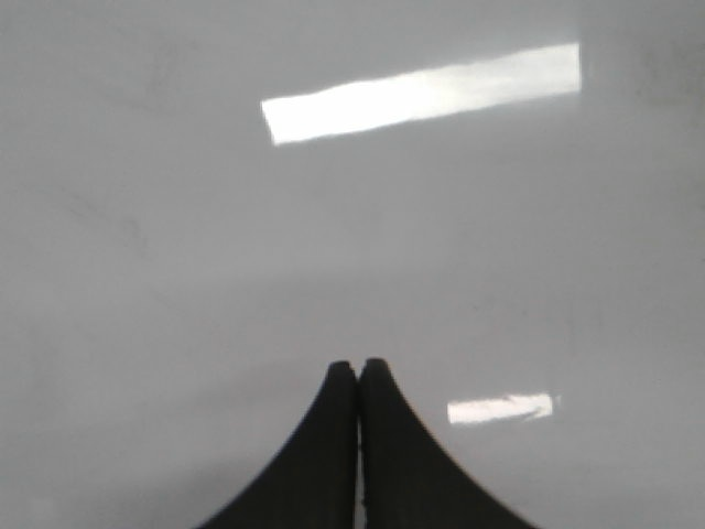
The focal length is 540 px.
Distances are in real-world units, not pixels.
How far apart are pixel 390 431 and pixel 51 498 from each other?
0.457ft

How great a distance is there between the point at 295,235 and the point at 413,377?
59 mm

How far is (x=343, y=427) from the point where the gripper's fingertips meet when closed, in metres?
0.03

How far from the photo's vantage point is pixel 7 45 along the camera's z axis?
201 millimetres

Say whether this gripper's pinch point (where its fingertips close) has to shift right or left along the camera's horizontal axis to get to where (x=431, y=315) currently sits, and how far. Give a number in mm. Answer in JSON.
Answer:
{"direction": "right", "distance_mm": 23}

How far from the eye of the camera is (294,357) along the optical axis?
171 millimetres

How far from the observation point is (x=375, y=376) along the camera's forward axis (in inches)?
4.07

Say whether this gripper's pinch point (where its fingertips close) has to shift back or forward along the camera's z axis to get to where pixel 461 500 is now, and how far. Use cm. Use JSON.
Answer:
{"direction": "back", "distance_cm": 5.2}

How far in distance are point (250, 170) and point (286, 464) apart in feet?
0.41

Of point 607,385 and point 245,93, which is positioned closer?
point 607,385

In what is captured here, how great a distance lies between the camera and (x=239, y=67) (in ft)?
0.63

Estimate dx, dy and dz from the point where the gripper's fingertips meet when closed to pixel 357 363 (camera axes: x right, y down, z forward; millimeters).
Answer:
(0, 3, 51)

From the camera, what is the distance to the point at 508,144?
0.18 meters

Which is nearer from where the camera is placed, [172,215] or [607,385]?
[607,385]

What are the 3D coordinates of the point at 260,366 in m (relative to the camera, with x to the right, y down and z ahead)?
(-0.030, 0.036, 0.171)

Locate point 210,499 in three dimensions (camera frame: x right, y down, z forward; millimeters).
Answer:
(-44, 75, 165)

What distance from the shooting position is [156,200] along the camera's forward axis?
18.4 cm

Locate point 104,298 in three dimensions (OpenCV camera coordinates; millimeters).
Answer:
(-83, 15, 179)

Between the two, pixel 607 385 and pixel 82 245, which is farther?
pixel 82 245

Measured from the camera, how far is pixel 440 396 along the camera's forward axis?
16.5 centimetres

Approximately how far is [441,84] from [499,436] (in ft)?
0.38

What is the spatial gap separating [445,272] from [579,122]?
0.07 metres

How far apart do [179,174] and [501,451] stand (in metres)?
0.14

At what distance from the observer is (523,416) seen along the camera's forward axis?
162mm

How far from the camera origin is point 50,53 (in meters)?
0.20
